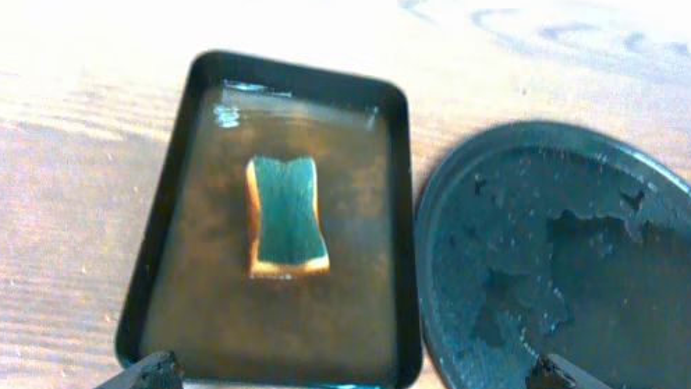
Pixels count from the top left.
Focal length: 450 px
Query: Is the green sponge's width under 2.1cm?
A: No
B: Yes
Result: A
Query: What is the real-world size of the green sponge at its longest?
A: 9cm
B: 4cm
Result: A
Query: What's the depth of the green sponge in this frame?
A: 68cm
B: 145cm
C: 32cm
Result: C
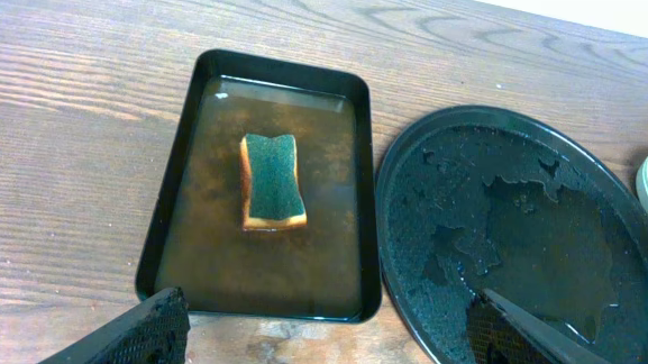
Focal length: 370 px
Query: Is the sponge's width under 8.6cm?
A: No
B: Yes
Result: B
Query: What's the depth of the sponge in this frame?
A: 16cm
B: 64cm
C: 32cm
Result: C
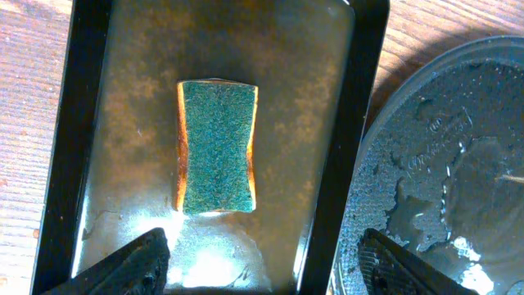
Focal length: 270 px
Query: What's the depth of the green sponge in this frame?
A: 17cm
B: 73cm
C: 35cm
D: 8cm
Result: A
